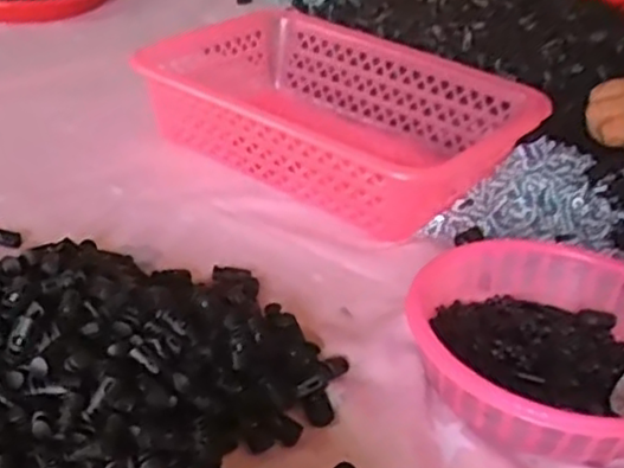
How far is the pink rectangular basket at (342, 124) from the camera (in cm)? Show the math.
Opposite edges: (132, 59), (488, 175)
Physical span ≈ 32.4 cm
Span in the image = √((488 − 132)² + (175 − 59)²) = 374 px
Focal length ≈ 820 px
Depth = focal length × physical span ÷ span in the image = 820 × 32.4 ÷ 374 = 71.0 cm
